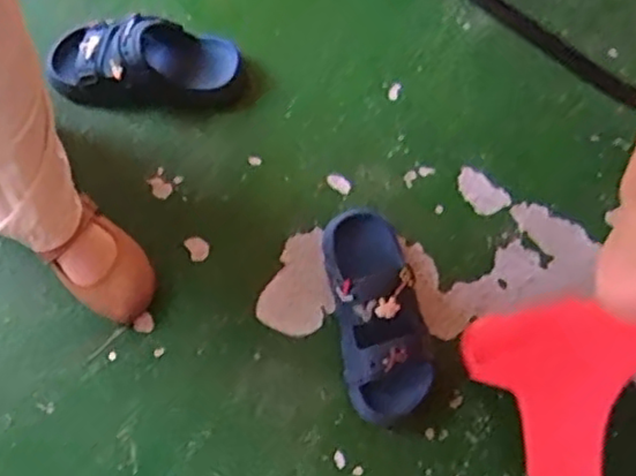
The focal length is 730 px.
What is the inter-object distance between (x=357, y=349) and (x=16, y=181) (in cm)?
41.1

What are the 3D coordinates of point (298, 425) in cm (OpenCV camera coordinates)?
(-2.3, 21.8, 84.8)

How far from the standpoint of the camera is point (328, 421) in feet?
2.794

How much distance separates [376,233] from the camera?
2.876 feet

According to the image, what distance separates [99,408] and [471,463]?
0.433 m

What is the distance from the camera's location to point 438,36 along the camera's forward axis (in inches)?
40.17

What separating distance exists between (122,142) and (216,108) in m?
0.130

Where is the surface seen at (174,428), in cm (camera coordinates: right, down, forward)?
(-16.5, 22.0, 83.9)

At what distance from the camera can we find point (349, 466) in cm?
83.5

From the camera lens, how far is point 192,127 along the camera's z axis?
3.061ft

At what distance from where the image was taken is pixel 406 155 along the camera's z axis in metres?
0.949

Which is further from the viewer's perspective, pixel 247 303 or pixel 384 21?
pixel 384 21

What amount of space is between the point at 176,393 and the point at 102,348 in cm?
10.6

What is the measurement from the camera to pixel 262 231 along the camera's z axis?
91.3 cm

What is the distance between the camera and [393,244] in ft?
2.870

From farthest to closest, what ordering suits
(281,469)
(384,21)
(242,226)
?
(384,21) → (242,226) → (281,469)

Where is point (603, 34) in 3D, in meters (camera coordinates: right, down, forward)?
(0.374, -0.268, 0.968)

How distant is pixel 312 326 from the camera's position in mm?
878

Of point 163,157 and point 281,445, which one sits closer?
point 281,445

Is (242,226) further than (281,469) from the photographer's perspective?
Yes

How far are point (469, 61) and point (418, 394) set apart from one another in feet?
1.485

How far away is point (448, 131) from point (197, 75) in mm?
340

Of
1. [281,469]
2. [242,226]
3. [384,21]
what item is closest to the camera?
[281,469]
